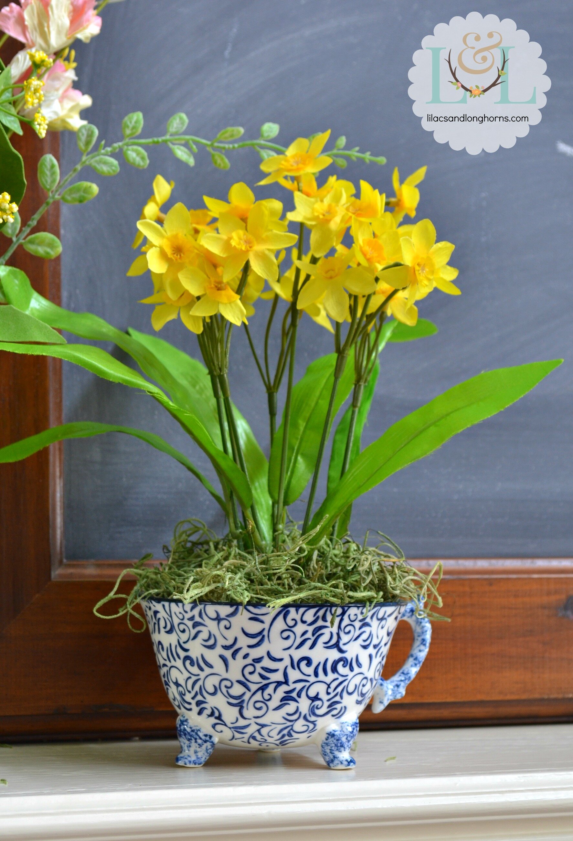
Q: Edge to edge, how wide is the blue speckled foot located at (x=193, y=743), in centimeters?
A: 1.5cm
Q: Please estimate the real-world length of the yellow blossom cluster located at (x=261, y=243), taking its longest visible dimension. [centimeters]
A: 13.2cm
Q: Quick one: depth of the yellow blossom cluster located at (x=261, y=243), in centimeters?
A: 43.3cm
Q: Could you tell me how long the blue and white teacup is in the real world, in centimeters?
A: 10.5cm
